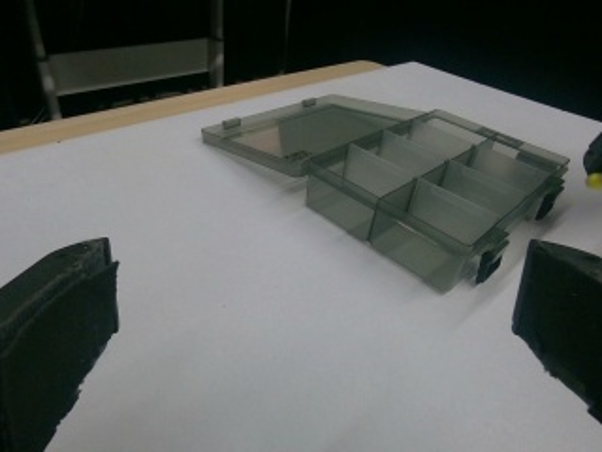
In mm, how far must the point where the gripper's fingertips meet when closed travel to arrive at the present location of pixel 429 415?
136

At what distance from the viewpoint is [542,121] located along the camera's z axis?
21.31 inches

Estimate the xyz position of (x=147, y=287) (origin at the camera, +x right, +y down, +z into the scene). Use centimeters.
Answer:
(-9.3, 3.7, 24.2)

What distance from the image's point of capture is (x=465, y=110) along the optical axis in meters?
0.543

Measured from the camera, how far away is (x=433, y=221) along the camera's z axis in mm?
305

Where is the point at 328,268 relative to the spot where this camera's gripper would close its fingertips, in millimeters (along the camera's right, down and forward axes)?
(15, 21, 161)

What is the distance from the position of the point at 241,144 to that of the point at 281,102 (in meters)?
0.160

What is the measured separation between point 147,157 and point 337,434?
28.0 cm

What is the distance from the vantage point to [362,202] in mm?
280

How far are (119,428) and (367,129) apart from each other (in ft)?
1.237

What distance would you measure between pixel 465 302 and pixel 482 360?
0.143 ft

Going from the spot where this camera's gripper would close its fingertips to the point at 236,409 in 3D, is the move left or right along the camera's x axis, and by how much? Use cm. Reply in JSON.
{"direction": "left", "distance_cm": 3.4}

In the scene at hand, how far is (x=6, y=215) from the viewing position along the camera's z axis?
10.89 inches

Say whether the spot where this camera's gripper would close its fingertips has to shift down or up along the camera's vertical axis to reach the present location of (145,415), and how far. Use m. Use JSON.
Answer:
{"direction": "down", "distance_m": 0.079}

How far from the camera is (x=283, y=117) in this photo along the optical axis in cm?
45.2

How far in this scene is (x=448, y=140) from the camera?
0.378 meters

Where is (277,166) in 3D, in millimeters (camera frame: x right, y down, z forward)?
(-20, -49, 336)

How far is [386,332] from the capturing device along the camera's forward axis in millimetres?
239

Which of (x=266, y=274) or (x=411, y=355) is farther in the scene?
(x=266, y=274)

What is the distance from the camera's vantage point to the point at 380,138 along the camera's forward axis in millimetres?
366

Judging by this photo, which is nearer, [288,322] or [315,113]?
[288,322]

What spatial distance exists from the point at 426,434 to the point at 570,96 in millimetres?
885

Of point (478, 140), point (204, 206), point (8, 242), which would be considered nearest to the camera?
point (8, 242)

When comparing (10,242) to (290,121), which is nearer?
(10,242)

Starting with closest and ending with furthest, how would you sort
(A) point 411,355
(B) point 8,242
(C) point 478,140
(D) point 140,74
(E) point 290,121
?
1. (A) point 411,355
2. (B) point 8,242
3. (C) point 478,140
4. (E) point 290,121
5. (D) point 140,74

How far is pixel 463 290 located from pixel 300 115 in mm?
274

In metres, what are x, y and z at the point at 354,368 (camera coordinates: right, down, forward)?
(0.028, 0.075, 0.217)
